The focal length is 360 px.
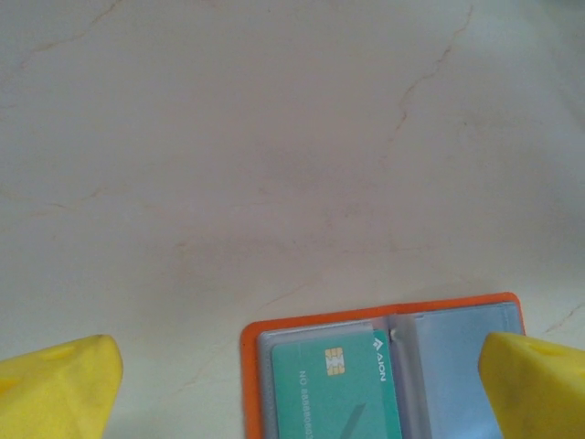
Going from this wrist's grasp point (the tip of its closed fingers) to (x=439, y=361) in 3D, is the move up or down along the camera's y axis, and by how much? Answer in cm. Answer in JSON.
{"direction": "down", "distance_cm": 3.4}

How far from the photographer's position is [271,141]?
0.594 ft

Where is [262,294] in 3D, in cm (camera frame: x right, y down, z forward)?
(-1.4, 3.4, 16.4)

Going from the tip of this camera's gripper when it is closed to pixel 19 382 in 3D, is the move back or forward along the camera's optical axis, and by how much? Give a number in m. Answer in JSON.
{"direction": "back", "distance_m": 0.025}

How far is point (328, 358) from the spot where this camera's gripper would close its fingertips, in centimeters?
6.7

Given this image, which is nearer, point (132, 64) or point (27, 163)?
point (27, 163)

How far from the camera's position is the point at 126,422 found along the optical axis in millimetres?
138

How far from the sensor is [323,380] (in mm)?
151

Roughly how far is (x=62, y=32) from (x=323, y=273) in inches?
6.47

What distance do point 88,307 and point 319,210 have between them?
0.110 metres

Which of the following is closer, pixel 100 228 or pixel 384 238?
pixel 100 228

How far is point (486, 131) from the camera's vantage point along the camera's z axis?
0.737 ft

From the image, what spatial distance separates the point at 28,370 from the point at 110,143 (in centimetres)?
11.1

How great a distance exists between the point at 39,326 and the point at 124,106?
0.099 m

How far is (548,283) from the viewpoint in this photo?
21.3cm

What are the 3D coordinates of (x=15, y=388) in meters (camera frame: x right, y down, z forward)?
(-0.052, 0.031, 0.066)

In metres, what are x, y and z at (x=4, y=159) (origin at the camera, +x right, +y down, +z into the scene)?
(-0.118, -0.024, 0.145)

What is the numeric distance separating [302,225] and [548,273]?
158 millimetres

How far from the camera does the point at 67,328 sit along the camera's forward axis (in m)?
0.139

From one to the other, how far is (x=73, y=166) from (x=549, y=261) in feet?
0.864

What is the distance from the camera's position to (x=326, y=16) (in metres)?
0.207

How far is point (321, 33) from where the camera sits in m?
0.204

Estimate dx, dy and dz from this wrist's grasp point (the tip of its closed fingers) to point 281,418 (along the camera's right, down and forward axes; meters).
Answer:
(-0.006, 0.046, 0.052)

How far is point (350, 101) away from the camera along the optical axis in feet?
0.656

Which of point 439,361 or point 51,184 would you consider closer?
point 51,184
